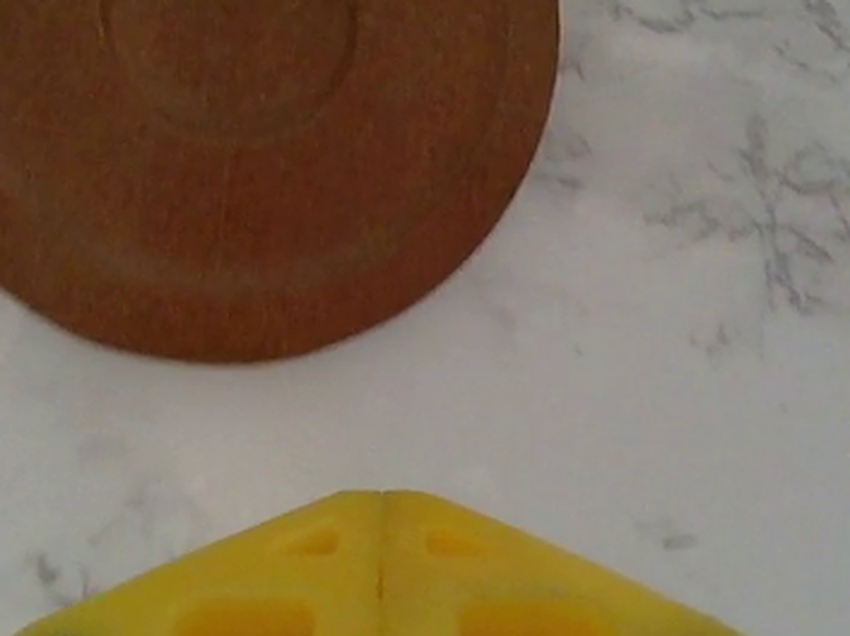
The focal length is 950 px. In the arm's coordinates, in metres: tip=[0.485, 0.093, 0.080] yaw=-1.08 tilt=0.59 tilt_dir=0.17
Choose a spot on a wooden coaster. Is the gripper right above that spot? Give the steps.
Wooden coaster: pixel (208, 3)
Where the gripper would land: (304, 440)
Gap right in the image ≈ -0.016 m
Gap up in the image ≈ 0.071 m
Image right, in the arm's axes = (cos(yaw), sin(yaw)) = (cos(-1.08), sin(-1.08)) = (0.471, -0.882)
Image up, in the arm's axes = (-sin(yaw), cos(yaw)) = (0.882, 0.471)
Move = gap right × image right + gap up × image up = -0.016 × (0.471, -0.882) + 0.071 × (0.882, 0.471) = (0.055, 0.048) m
Target = tip + move = (0.485, 0.093) + (0.055, 0.048) = (0.540, 0.141) m
Length of the move = √(0.055² + 0.048²) = 0.073 m
Lined up (within 0.02 m)? 0.073 ≥ 0.02, so no
